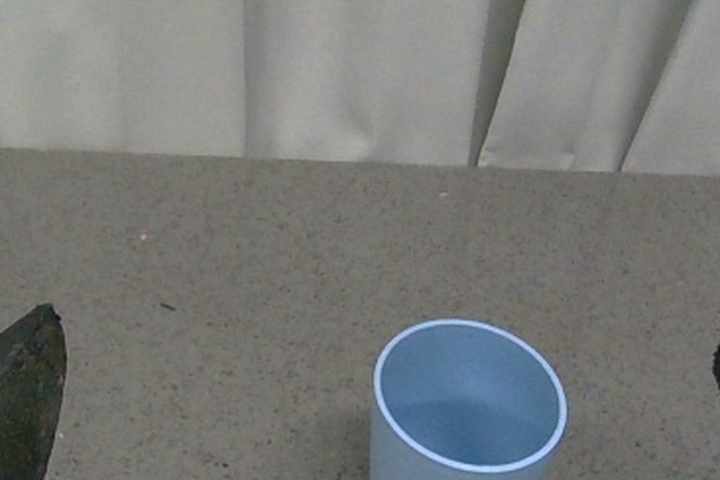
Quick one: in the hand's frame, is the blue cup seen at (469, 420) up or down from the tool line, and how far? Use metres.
The TCP, moving up or down in the gripper's own frame to center on the blue cup seen at (469, 420), needs to go 0.212 m down.
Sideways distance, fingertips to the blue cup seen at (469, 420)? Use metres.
Roughly 0.065 m right.
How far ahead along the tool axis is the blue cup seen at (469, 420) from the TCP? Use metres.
The blue cup seen at (469, 420) is 0.192 m ahead.
